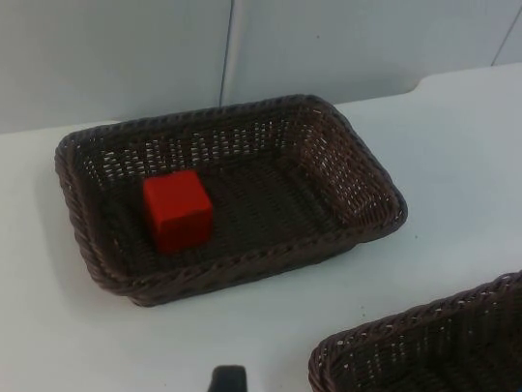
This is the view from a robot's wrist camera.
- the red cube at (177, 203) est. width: 5.9cm
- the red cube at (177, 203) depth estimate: 51.5cm
